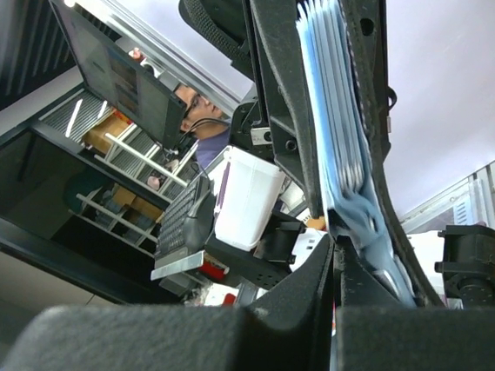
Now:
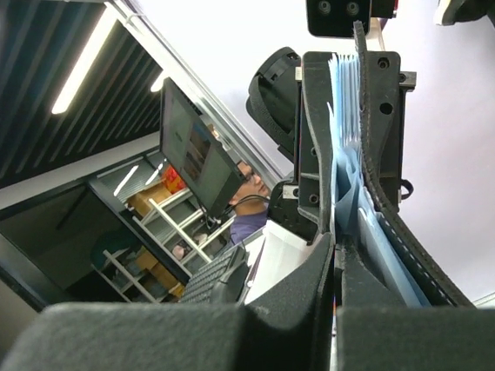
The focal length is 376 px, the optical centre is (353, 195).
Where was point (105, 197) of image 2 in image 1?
[57, 140]
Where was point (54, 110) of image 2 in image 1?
out of view
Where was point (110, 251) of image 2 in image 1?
[84, 194]
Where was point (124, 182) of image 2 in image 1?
[73, 119]
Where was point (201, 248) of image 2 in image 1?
[176, 175]
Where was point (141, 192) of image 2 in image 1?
[94, 128]
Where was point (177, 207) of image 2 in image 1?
[137, 137]
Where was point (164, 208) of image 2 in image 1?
[125, 141]
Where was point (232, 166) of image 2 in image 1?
[168, 93]
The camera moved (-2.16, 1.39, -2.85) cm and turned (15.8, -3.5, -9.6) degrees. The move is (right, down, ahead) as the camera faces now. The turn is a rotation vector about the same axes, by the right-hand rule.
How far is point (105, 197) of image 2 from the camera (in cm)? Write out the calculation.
In image 1: (57, 140)
Lens distortion: small
With the camera's turn undone = (57, 140) rotated by (-15.8, 3.5, 9.6) degrees = (101, 200)
Parallax in x = 101 - 105 = -4 px, too small to triangulate
Depth ~ 406.2 cm
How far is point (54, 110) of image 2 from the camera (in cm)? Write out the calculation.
In image 1: out of view, so can't triangulate
Depth ~ 312.4 cm
